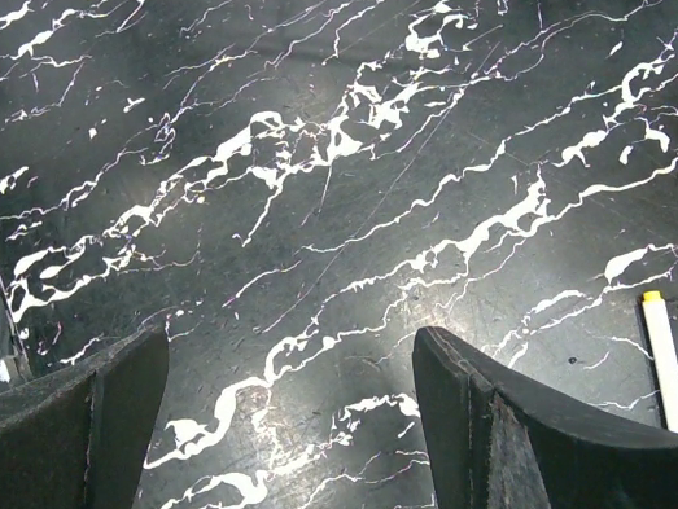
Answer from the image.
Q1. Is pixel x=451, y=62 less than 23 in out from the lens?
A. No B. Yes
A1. B.

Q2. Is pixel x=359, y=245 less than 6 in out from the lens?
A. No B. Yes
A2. A.

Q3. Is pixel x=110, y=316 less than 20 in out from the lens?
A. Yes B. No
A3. A.

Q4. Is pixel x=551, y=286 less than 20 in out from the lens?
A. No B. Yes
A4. B.

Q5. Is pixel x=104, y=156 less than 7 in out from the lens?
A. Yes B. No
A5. B.

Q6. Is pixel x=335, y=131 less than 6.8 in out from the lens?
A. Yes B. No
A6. B.

